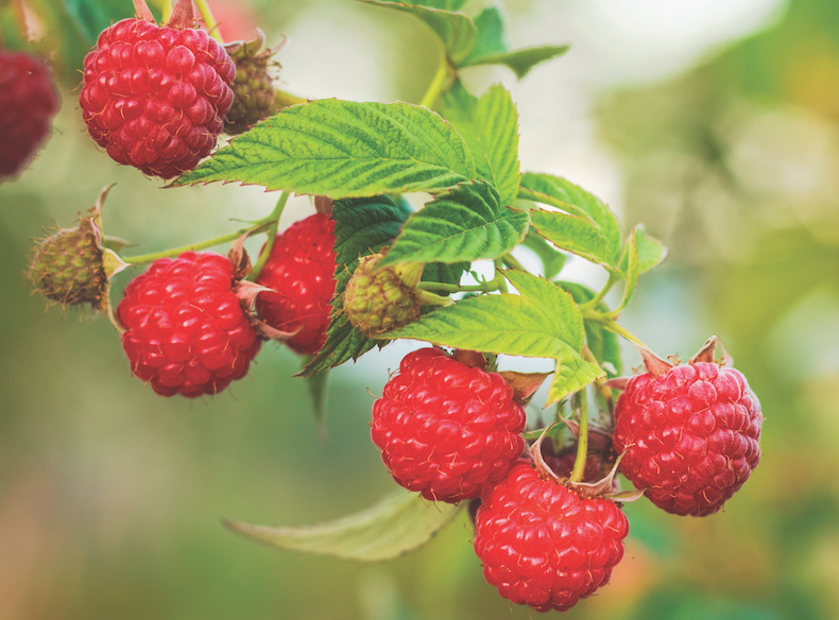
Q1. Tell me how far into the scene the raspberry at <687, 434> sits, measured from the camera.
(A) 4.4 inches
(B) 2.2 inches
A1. A

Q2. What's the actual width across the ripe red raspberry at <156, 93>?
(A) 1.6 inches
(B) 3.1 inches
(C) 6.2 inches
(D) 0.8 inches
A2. D

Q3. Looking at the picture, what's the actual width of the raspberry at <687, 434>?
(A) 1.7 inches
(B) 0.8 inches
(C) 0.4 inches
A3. B

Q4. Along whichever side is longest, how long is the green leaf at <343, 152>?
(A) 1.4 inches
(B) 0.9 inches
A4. A

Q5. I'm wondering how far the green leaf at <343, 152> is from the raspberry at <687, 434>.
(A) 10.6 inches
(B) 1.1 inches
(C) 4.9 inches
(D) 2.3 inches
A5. D

